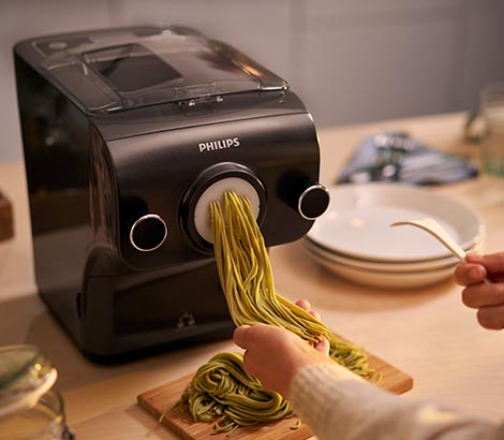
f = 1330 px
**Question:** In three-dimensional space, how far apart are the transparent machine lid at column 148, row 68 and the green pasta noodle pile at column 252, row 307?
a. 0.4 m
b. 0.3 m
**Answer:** b

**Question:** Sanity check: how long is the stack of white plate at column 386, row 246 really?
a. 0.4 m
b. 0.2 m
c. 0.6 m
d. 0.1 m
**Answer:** b

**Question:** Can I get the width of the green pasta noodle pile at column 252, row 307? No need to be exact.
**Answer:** 0.1 m.

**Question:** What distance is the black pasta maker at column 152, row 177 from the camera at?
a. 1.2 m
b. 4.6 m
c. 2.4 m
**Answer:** a

